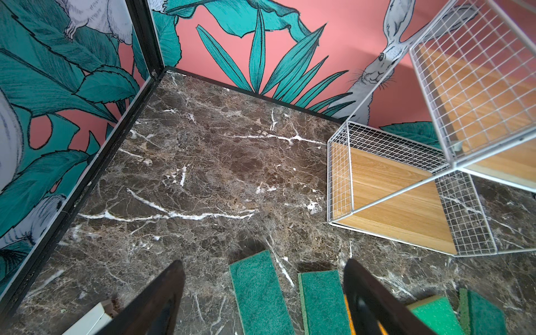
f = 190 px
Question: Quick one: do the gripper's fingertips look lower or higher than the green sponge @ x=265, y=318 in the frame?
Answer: Higher.

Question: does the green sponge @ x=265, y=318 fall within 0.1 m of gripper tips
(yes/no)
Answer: No.

